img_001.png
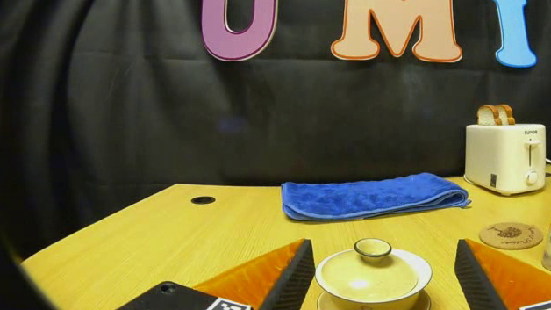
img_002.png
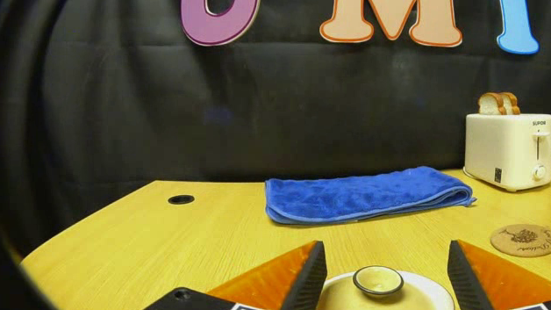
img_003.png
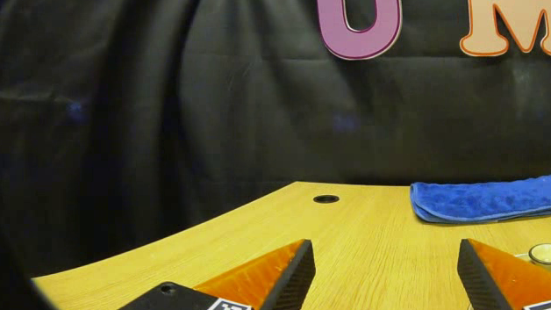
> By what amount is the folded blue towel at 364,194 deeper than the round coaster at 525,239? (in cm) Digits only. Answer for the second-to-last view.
23.7
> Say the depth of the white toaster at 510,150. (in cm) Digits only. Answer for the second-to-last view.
36.9
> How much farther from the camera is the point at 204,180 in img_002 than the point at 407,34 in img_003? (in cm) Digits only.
18.1
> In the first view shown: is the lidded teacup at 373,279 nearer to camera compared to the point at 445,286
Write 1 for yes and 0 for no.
1
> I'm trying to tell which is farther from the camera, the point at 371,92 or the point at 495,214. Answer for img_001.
point at 371,92
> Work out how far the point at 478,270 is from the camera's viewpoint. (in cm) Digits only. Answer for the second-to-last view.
9.2
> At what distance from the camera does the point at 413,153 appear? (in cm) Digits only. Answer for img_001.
67.5
